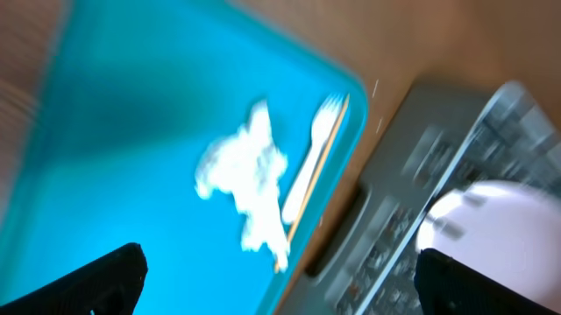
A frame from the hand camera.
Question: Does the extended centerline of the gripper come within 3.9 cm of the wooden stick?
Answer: no

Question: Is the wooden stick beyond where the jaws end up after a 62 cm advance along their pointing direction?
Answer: no

